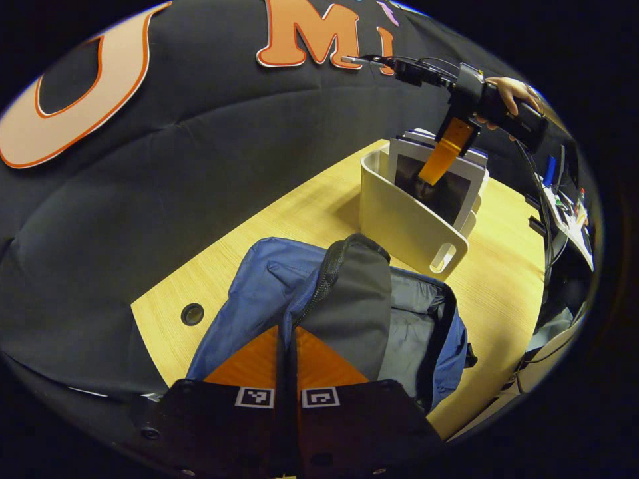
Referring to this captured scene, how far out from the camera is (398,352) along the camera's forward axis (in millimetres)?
270

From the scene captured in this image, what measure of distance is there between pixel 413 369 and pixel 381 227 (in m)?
0.307

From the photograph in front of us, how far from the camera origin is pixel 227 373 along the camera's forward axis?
7.4 cm

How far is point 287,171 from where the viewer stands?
53.5 centimetres

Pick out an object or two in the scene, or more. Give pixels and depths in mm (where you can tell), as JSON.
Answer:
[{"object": "open schoolbag", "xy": [340, 312]}, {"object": "bookshelf", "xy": [407, 225], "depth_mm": 365}, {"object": "table", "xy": [280, 213], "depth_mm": 549}]

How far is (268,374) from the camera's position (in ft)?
0.258

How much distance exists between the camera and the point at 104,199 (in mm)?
201

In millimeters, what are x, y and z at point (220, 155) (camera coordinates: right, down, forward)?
(-179, -184, 341)

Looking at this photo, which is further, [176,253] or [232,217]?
[232,217]

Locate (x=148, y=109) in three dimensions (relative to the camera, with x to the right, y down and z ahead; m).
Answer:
(-0.226, -0.218, 0.171)

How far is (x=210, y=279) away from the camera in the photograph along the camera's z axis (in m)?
0.420

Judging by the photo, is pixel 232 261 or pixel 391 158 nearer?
pixel 391 158

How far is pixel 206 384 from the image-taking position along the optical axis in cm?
5.7

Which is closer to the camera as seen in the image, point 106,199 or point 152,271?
point 106,199

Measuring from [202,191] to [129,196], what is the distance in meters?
0.149

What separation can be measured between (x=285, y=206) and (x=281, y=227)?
0.085 m

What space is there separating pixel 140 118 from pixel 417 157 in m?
0.430

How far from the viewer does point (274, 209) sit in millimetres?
560
